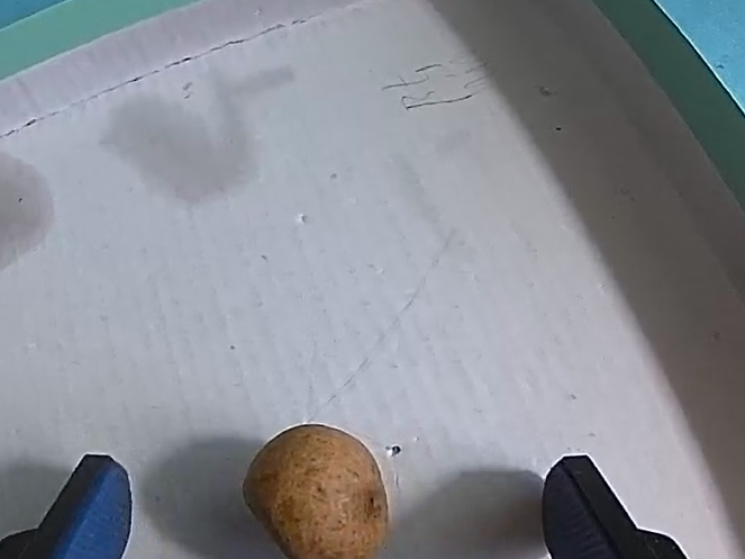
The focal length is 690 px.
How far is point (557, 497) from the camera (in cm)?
11.2
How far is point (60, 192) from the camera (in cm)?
16.6
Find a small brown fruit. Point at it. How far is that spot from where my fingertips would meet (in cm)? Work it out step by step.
Where the fingertips would meet: pixel (337, 477), depth: about 12.9 cm
Small brown fruit: pixel (312, 485), depth: about 10.8 cm
Forward = object depth - fingertip depth = 10.8 - 12.9 = -2.1 cm
Right of the fingertips: about -0.4 cm
Down from the fingertips: about -0.5 cm
Straight-line distance = sqrt(forward^2 + right^2 + down^2) = sqrt((-2.1)^2 + (-0.4)^2 + (-0.5)^2) = 2.2 cm
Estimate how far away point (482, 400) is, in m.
0.13
